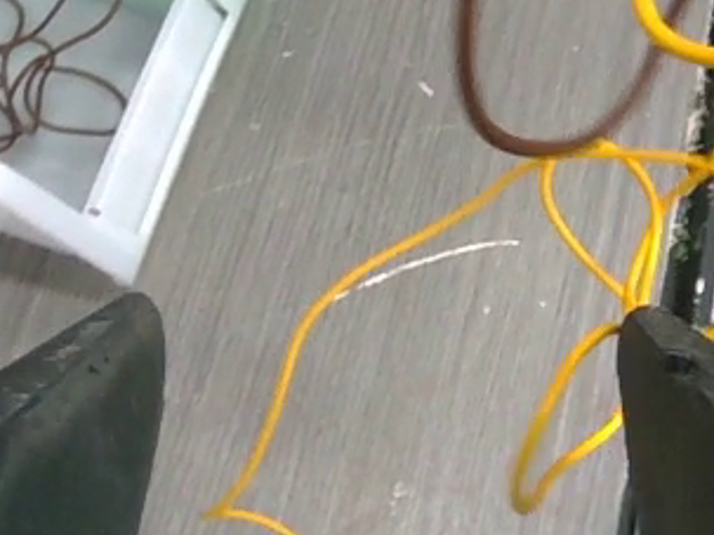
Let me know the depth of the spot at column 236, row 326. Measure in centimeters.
37.1 centimeters
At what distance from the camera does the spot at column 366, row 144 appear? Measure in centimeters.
40.0 centimeters
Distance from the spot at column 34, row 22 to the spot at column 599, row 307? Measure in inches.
9.6 inches
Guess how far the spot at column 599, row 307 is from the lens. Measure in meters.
0.399 meters
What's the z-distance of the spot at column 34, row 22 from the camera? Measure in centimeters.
38.5 centimeters
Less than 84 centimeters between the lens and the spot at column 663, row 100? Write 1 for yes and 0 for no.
1
